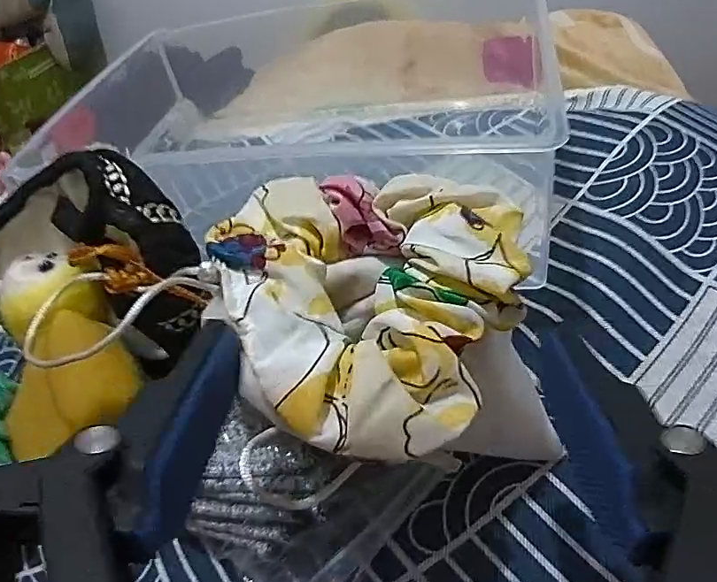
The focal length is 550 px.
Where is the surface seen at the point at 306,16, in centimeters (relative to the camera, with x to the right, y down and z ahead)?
(-3.2, -16.2, 29.6)

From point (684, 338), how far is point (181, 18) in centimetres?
177.8

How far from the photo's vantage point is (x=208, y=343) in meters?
0.104

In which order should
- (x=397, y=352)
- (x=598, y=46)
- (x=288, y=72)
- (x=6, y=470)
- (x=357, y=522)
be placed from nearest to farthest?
(x=6, y=470) → (x=397, y=352) → (x=357, y=522) → (x=288, y=72) → (x=598, y=46)

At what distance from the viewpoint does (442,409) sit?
113 millimetres

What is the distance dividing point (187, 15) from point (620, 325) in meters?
1.745

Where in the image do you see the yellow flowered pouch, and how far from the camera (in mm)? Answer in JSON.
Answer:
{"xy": [392, 318], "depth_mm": 124}

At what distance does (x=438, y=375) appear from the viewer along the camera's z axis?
116mm

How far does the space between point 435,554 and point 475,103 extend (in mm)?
251

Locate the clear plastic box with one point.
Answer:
[348,106]

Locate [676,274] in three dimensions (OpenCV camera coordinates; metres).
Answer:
(0.124, -0.002, 0.190)

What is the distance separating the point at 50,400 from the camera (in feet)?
0.578

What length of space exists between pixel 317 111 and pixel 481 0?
128mm

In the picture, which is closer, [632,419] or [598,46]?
[632,419]

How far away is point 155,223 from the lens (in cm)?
18.3

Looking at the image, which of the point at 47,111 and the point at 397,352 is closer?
the point at 397,352

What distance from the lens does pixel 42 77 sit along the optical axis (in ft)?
4.628

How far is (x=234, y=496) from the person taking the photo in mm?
154

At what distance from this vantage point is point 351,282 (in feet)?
0.467
